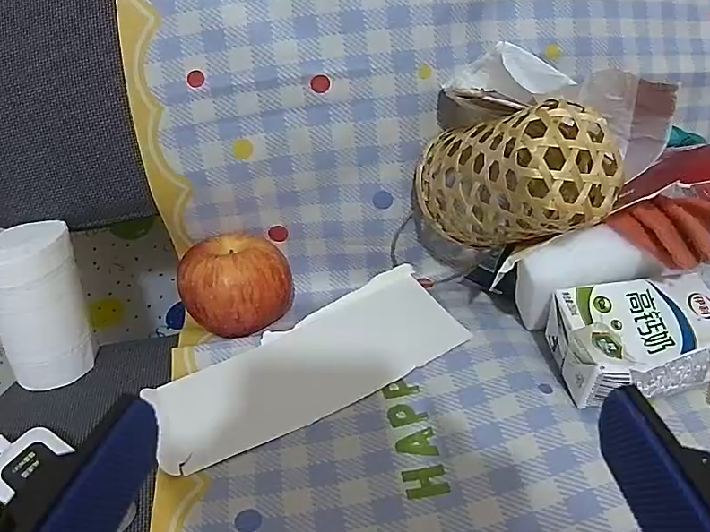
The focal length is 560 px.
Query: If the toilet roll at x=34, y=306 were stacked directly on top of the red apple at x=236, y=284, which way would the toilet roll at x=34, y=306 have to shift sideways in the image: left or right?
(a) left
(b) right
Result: b
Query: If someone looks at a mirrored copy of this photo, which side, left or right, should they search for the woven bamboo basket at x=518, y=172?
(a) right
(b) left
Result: b
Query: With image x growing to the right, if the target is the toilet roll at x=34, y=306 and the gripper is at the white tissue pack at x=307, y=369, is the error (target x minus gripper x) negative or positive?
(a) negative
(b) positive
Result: a
